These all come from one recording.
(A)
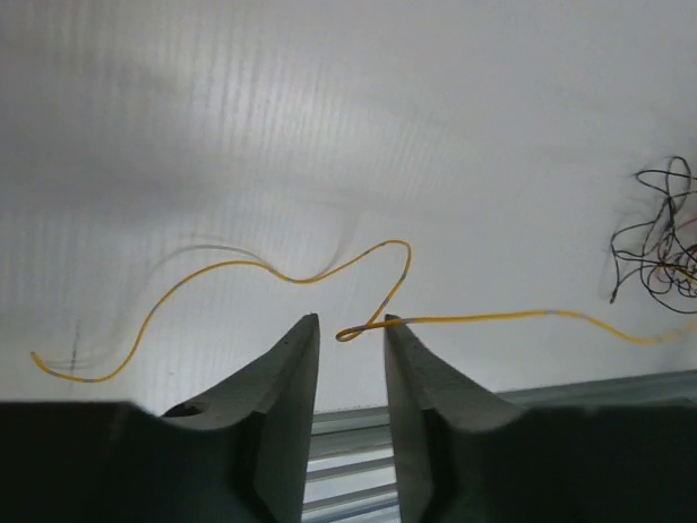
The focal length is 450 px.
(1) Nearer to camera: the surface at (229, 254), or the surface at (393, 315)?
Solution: the surface at (229, 254)
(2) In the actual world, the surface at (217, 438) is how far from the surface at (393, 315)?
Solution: 22.9 cm
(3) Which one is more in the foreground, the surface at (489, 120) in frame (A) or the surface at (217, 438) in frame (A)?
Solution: the surface at (217, 438) in frame (A)
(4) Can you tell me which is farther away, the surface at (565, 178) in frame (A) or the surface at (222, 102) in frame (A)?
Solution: the surface at (565, 178) in frame (A)
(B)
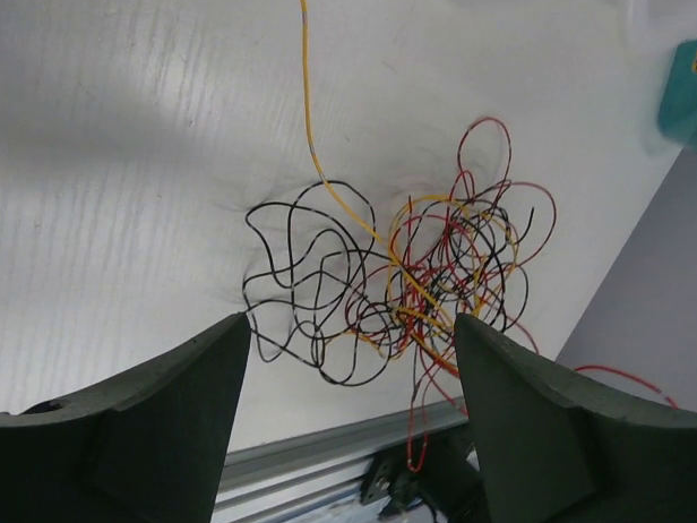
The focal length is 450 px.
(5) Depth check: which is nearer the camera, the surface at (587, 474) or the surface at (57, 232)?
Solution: the surface at (587, 474)
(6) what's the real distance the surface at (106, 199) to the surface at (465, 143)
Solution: 22.3 cm
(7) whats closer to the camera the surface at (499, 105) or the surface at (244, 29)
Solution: the surface at (244, 29)
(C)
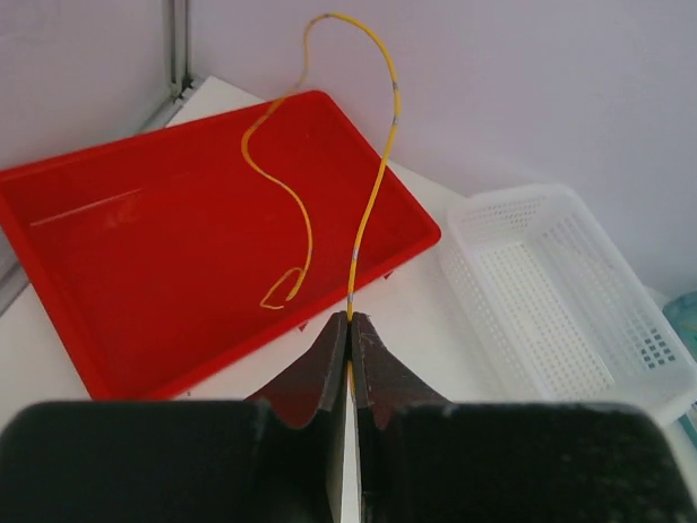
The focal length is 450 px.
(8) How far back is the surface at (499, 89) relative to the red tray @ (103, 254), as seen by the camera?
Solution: 8.3 cm
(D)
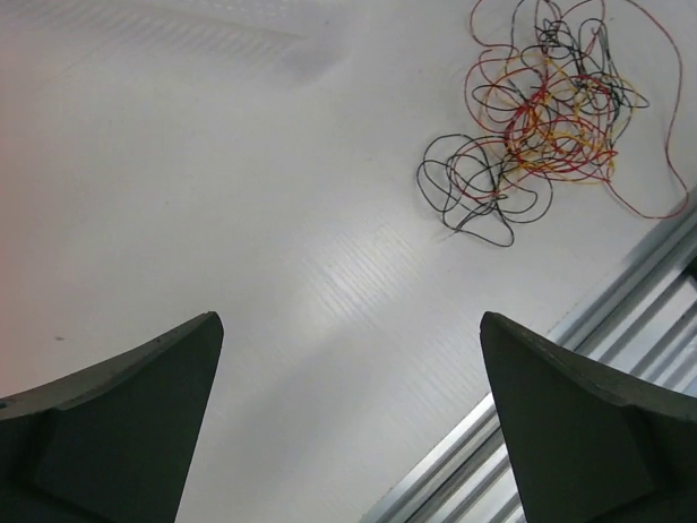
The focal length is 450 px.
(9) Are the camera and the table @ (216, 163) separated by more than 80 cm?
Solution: no
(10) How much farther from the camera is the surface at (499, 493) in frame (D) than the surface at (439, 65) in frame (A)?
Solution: 16.7 cm
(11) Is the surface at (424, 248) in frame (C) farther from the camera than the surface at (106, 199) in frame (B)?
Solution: yes
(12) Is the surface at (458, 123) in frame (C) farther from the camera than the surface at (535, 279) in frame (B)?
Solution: yes
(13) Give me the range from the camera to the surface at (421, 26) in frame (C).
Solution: 57.9 cm
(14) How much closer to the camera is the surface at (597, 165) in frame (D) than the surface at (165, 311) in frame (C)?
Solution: 7.9 cm
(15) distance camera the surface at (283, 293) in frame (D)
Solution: 37.6 cm
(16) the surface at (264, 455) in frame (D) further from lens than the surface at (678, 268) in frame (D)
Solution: no
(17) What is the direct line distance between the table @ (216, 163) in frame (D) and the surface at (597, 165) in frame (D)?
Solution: 36.1 cm
